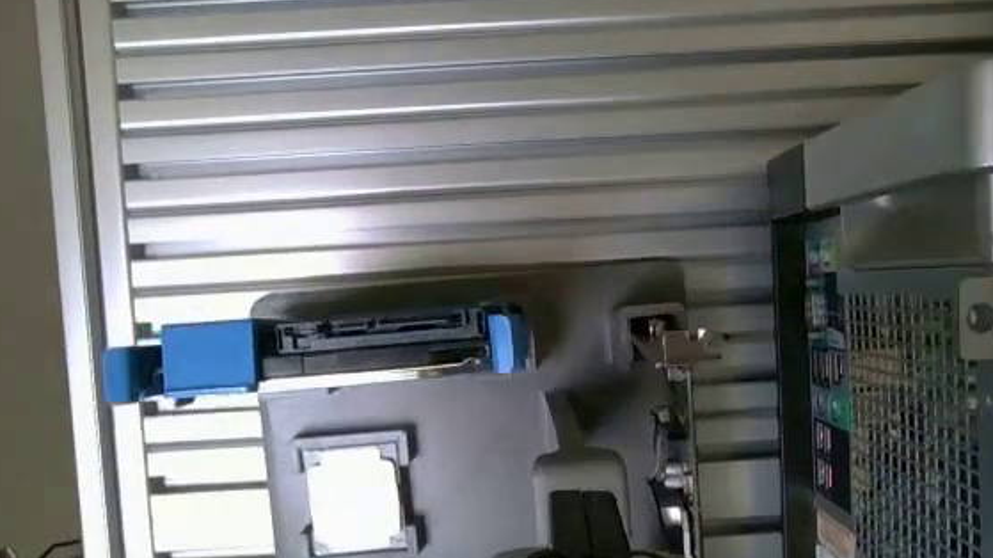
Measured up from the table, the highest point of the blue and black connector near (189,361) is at 17 centimetres.
